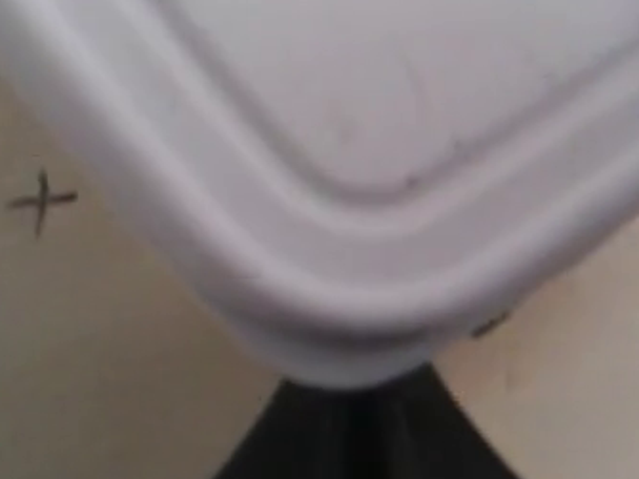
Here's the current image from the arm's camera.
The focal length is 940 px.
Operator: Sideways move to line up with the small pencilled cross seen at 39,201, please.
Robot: Left: 50 mm.
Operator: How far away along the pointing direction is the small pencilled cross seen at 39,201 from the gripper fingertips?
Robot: ~32 mm.
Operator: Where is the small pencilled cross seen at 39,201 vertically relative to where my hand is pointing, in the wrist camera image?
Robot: Up: 13 mm.
